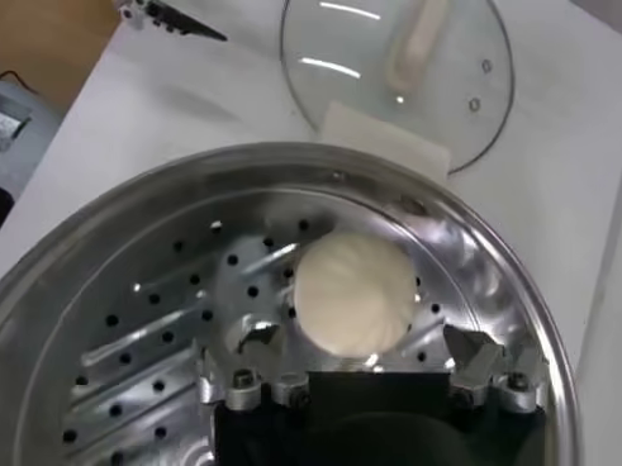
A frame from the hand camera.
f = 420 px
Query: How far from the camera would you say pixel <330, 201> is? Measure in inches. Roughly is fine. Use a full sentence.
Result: Pixel <330, 201> is at a depth of 11in.
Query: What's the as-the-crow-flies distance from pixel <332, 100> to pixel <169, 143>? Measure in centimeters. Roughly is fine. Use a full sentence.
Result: A string stretched from pixel <332, 100> to pixel <169, 143> would measure 17cm.
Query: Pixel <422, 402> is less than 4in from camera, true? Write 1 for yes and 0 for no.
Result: 0
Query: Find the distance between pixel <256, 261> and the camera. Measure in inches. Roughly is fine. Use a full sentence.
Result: Measured from the camera, pixel <256, 261> is 11in away.
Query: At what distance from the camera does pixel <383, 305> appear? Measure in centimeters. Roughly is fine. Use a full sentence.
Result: Relative to the camera, pixel <383, 305> sits at a depth of 23cm.
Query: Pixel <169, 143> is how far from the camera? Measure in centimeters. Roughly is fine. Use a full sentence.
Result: In camera coordinates, pixel <169, 143> has a depth of 41cm.
